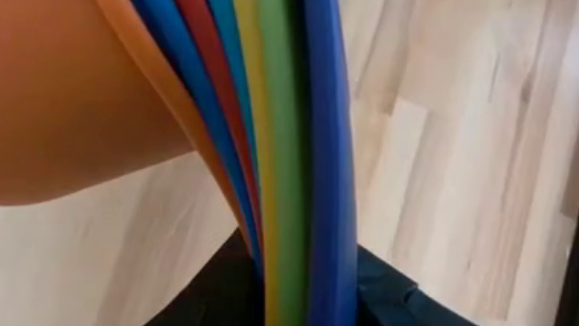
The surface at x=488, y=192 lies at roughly 32 cm from the camera.
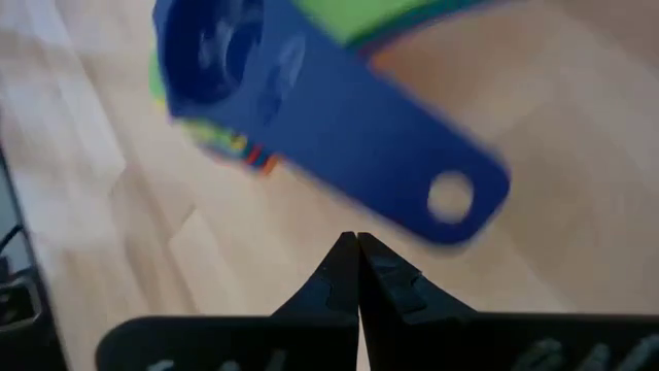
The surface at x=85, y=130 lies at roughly 30 cm from the camera.
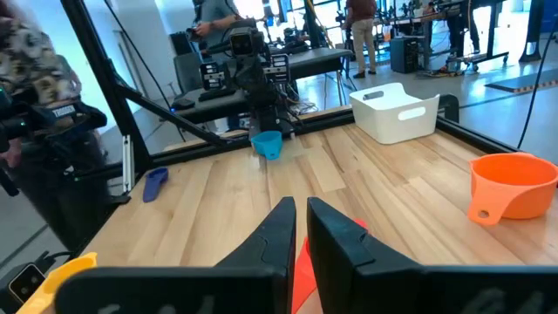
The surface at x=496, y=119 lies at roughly 256 cm from the camera.
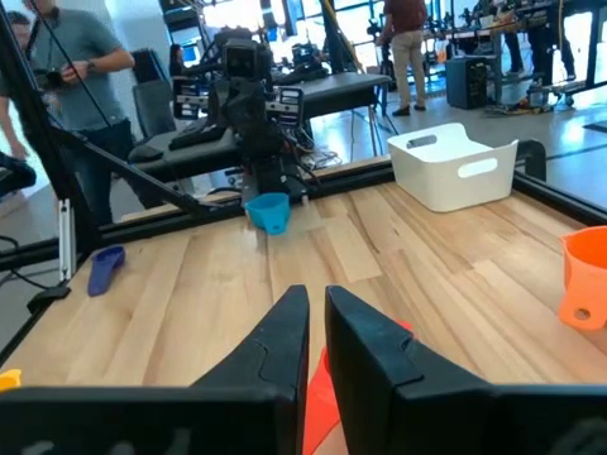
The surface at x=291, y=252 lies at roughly 60 cm from the camera.
